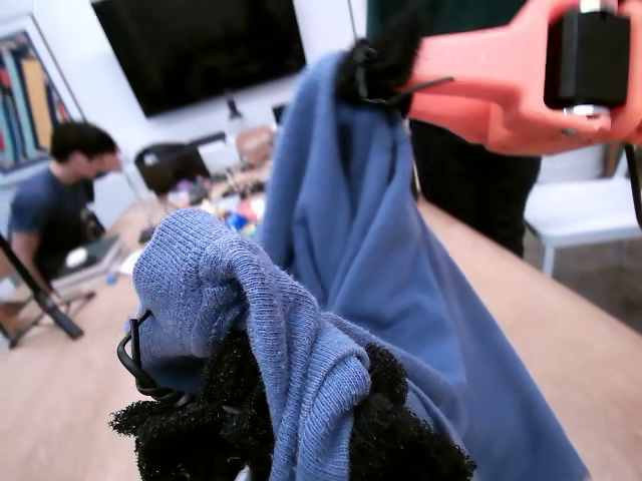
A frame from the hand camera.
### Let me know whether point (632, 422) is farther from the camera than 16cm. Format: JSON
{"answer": true}

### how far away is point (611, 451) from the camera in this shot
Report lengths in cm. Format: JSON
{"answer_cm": 33.4}

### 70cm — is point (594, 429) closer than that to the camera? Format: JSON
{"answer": true}

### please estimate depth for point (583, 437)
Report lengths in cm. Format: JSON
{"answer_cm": 35.2}

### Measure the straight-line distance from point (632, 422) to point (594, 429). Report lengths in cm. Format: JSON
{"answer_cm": 4.0}

